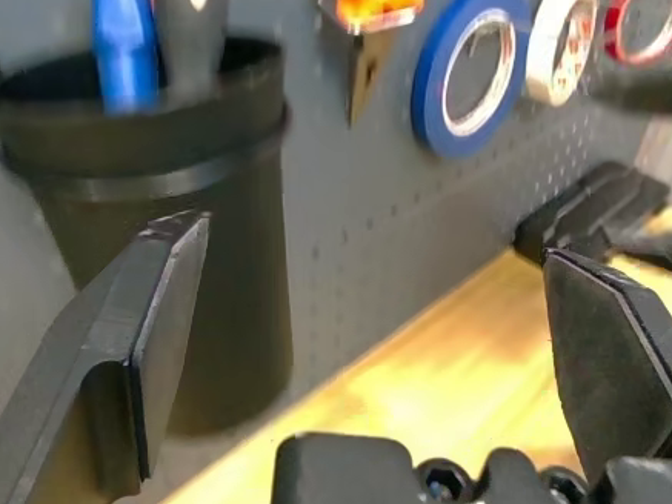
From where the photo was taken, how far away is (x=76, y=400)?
0.07 meters

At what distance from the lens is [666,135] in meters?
0.73

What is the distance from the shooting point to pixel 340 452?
6.4cm

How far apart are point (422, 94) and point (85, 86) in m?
0.20

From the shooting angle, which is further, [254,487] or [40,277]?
[254,487]

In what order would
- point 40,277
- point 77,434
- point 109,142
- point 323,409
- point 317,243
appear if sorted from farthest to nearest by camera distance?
point 323,409 > point 317,243 > point 40,277 > point 109,142 > point 77,434

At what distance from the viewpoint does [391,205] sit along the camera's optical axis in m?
0.39

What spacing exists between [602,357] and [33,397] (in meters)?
0.09

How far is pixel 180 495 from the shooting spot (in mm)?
401

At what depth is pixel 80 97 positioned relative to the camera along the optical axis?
0.711ft

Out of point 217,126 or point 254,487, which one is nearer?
point 217,126

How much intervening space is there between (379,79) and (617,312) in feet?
0.83

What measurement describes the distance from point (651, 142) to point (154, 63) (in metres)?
0.68

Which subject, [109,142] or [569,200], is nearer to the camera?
[109,142]

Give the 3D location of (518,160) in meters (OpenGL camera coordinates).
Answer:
(0.148, 0.074, -0.483)

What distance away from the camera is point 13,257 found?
231 mm

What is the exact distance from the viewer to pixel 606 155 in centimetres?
62.4

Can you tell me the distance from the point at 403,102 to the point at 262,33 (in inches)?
4.50

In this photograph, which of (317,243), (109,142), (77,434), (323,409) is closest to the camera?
(77,434)

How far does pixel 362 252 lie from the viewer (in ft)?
1.26

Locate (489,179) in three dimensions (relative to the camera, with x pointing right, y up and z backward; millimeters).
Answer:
(118, 57, -461)

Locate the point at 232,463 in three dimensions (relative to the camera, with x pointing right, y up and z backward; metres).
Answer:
(-0.071, -0.145, -0.418)
